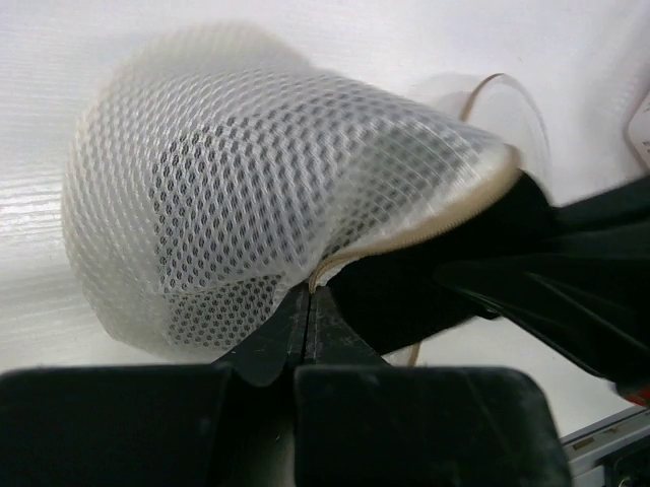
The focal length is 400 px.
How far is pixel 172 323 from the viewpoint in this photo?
0.696 feet

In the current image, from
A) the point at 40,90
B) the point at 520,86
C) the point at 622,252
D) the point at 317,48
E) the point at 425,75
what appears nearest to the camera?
the point at 622,252

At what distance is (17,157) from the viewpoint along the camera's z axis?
0.667ft

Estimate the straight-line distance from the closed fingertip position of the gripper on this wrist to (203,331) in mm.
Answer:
85

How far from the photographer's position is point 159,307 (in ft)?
0.696

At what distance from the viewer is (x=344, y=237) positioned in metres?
0.151

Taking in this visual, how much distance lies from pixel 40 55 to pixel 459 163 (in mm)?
220

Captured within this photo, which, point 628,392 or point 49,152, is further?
point 49,152

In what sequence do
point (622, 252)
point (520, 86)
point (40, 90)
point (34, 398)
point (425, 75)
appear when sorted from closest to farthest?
point (34, 398)
point (622, 252)
point (40, 90)
point (425, 75)
point (520, 86)

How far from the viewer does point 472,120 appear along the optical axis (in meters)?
0.319

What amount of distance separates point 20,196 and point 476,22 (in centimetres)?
34.2

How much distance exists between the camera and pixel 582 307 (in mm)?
149

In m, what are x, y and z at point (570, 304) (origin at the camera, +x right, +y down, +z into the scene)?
(0.093, 0.021, 0.152)

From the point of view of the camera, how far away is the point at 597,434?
15.26 inches

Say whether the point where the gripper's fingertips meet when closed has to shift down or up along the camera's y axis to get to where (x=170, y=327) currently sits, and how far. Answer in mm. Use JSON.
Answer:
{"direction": "down", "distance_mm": 26}

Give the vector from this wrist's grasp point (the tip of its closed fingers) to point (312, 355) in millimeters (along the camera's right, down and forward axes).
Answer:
(3, 6, -68)

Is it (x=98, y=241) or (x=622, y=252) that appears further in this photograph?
(x=98, y=241)

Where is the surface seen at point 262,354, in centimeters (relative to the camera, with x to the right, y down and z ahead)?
(-1.4, 2.2, 8.3)

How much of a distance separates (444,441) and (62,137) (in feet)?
0.811

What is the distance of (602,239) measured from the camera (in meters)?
0.136

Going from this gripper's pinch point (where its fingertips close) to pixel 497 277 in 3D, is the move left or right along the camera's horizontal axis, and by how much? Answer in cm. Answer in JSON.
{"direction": "right", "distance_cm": 7.6}

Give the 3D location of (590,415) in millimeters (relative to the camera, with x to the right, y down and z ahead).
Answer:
(257, 163, 384)

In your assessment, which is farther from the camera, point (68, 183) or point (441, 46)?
point (441, 46)

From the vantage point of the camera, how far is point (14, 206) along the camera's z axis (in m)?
0.203

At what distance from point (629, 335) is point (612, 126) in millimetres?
339

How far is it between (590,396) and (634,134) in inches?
10.22
